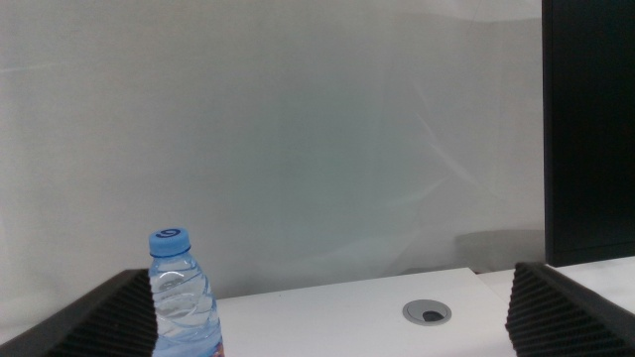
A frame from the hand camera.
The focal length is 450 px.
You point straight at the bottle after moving 0.107 metres left and 0.170 metres down.
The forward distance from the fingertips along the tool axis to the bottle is 0.188 metres.
